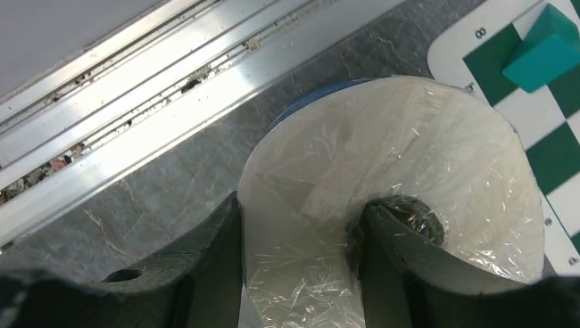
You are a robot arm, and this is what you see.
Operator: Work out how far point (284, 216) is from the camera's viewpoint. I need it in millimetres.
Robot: Depth: 127 mm.
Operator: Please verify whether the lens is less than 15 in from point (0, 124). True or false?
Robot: true
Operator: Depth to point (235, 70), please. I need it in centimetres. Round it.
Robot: Its depth is about 23 cm.
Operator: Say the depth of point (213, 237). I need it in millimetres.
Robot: 98 mm or so.
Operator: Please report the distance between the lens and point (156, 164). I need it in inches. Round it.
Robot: About 9 in.
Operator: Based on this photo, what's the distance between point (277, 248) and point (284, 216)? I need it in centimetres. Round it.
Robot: Best guess: 1 cm.
